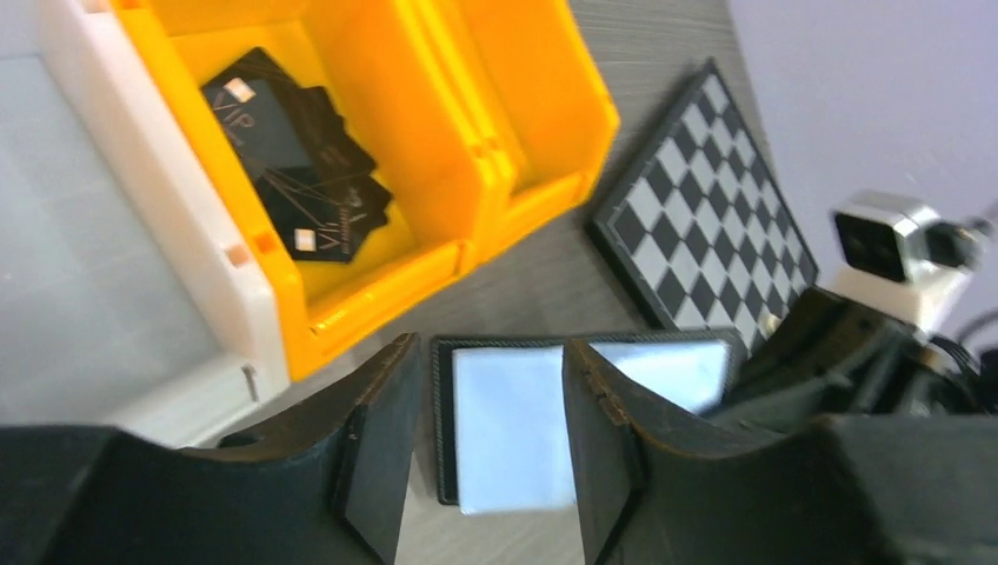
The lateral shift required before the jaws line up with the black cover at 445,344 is 0.023 m to the left.
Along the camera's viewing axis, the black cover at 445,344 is 0.253 m out.
